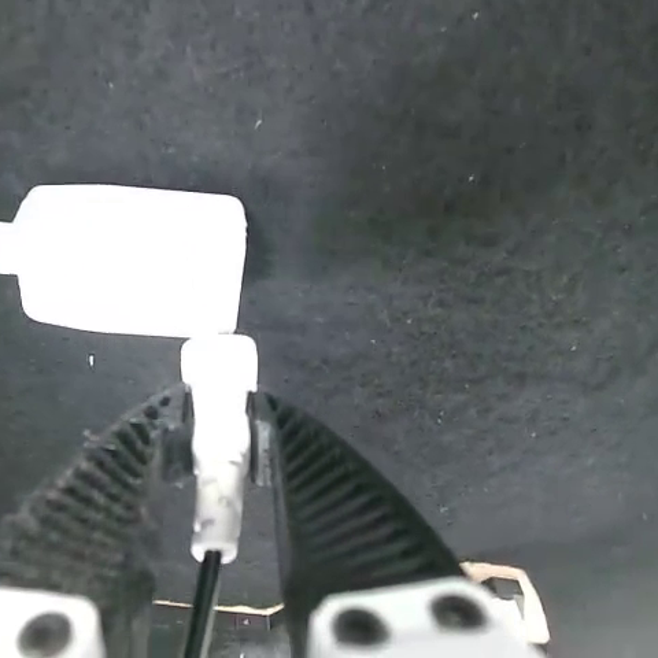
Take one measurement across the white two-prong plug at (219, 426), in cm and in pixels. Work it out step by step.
Physical size ≈ 4.4 cm
Edge pixels: (219, 335), (219, 550)
Size in pixels = 550 - 335 = 215 px
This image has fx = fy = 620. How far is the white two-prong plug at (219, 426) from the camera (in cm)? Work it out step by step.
Distance = focal length × physical size / size in pixels = 620 × 4.4 / 215 = 12.7 cm
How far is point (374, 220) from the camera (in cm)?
14.8
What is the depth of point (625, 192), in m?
0.146
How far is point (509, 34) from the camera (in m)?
0.123
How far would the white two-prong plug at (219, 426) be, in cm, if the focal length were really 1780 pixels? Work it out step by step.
Distance = focal length × physical size / size in pixels = 1780 × 4.4 / 215 = 36.4 cm
